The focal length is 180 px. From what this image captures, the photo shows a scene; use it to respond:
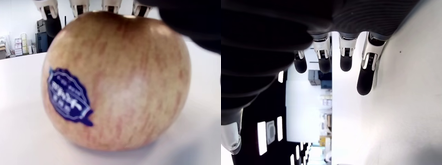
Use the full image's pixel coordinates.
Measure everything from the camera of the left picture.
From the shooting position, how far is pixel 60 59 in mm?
73

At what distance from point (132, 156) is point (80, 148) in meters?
0.031

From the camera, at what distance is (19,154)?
0.295ft

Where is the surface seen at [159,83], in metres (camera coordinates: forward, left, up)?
(0.068, -0.019, 0.000)

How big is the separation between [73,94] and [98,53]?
0.019 meters

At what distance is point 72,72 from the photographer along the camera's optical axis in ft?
0.226

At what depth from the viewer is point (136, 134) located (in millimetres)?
73

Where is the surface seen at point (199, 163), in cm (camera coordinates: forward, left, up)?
(7.8, -5.0, -4.5)

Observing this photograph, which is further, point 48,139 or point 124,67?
point 48,139

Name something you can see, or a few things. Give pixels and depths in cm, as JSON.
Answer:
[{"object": "apple", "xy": [115, 81], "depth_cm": 6.6}, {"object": "table", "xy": [9, 146], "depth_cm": 9.6}, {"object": "dark blue sticker", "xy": [68, 96], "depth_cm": 7.0}]

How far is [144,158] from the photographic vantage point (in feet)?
0.294

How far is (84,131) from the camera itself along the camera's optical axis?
7.3cm

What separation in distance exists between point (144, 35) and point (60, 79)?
40 mm

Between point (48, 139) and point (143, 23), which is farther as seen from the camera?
point (48, 139)

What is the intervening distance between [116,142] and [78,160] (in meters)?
0.030

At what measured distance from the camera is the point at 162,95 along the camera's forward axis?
0.069m

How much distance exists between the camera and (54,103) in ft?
0.248
